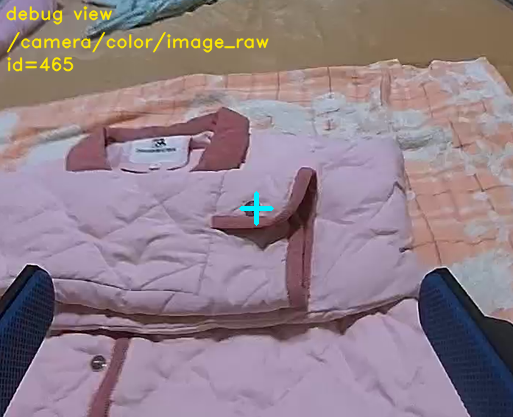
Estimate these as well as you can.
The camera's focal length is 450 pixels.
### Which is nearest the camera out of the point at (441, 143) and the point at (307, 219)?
The point at (307, 219).

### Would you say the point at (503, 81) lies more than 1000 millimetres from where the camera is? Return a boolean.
False

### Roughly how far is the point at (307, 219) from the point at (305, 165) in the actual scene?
75 millimetres.

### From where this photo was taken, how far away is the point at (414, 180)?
483 millimetres.

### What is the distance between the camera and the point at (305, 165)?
446 millimetres.

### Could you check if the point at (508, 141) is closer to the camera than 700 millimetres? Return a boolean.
True

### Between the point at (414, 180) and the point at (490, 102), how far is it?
217 millimetres.

